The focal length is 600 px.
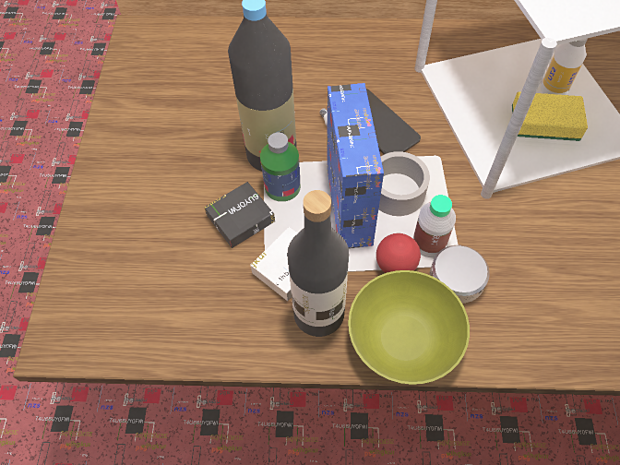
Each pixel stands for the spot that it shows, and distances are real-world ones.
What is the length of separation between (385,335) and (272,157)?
31.4 centimetres

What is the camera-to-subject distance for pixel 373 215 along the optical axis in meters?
0.867

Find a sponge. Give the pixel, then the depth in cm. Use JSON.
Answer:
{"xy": [554, 117], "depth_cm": 102.2}

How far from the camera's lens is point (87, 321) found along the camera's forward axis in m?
0.897

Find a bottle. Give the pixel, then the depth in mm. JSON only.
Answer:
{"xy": [262, 80], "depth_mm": 838}

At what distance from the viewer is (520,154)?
1.028 meters

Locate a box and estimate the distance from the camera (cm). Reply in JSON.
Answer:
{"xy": [353, 164], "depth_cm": 78.6}

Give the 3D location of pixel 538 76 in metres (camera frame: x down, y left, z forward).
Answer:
(-0.197, -0.288, 0.751)

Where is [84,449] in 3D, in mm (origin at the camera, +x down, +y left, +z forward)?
(511, 530, 1424)

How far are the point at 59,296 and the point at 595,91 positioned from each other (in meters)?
0.990

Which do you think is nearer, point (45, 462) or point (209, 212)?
point (209, 212)

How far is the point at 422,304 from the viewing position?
884 millimetres

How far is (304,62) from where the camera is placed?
3.802 ft

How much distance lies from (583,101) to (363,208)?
48.7 cm

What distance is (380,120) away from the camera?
3.502 feet

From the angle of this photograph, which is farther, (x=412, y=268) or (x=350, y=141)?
(x=412, y=268)

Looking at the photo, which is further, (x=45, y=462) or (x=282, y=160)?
(x=45, y=462)

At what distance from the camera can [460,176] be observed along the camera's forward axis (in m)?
1.016

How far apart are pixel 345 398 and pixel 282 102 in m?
0.842

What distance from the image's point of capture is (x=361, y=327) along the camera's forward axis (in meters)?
0.858
